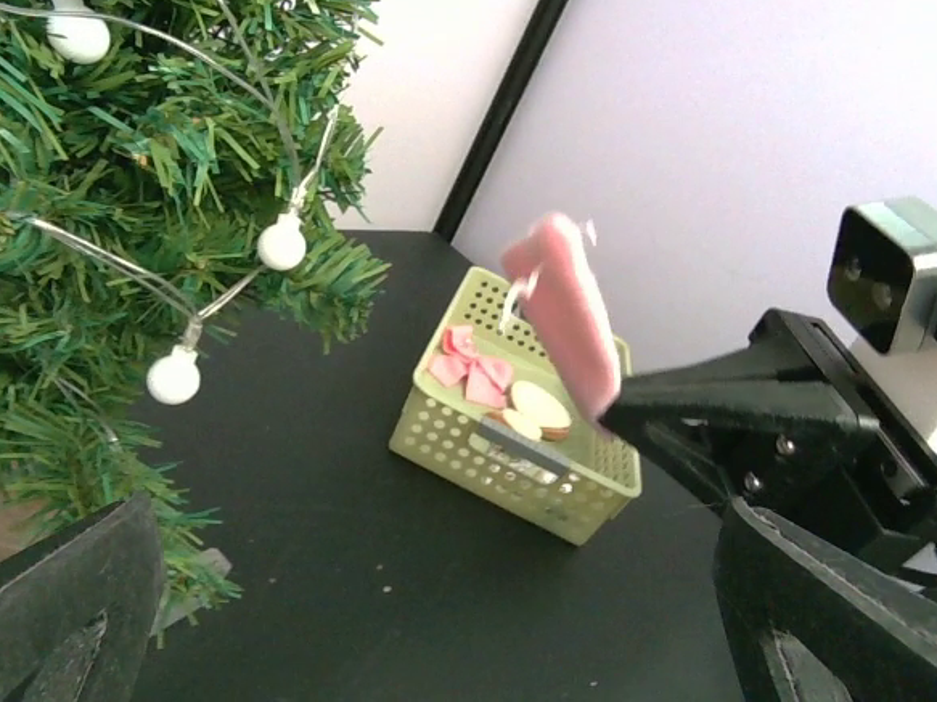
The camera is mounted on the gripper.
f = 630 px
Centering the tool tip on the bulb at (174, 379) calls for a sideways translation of 83 millimeters to the left.
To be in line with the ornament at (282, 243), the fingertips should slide 53 millimeters to the left.
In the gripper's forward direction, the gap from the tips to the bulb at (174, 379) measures 94 millimeters.
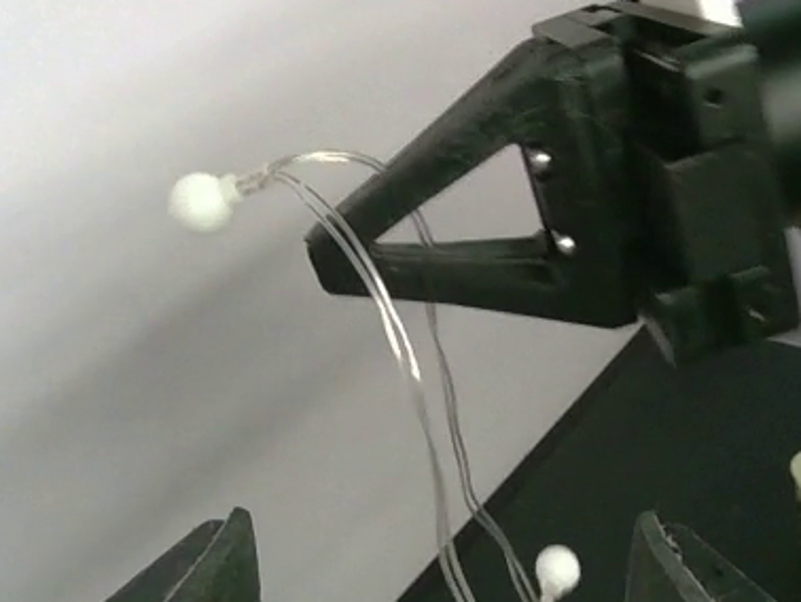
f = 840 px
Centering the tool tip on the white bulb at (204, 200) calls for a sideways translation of 57 millimeters to the left.
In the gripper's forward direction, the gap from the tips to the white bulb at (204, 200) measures 111 millimeters.
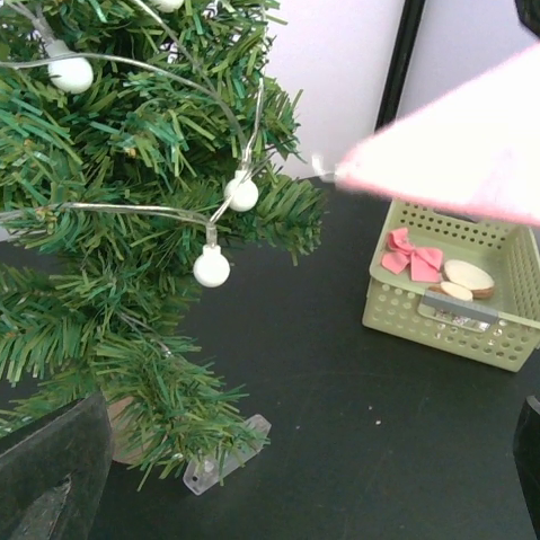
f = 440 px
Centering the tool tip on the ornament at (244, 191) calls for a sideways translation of 33 millimeters to the left.
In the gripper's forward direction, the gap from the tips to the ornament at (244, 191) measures 121 millimeters.
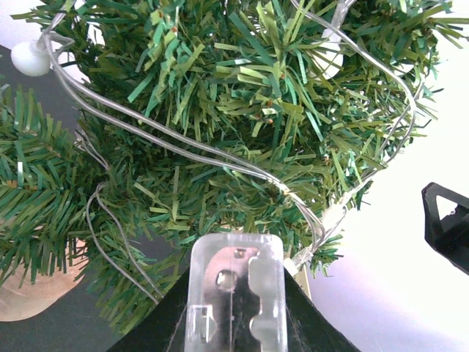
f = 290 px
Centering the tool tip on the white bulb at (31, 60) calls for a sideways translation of 97 millimeters to the left.
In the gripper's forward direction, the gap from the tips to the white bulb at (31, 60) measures 71 millimeters.
